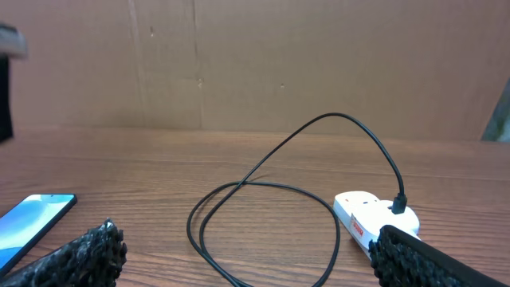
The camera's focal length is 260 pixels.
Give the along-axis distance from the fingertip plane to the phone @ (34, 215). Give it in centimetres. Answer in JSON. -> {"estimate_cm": 20.4}
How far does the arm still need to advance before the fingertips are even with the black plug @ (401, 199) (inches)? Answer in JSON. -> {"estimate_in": 6.2}
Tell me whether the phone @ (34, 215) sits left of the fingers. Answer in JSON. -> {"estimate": true}
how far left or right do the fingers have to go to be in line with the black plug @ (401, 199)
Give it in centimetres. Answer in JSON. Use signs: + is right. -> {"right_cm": 16.0}
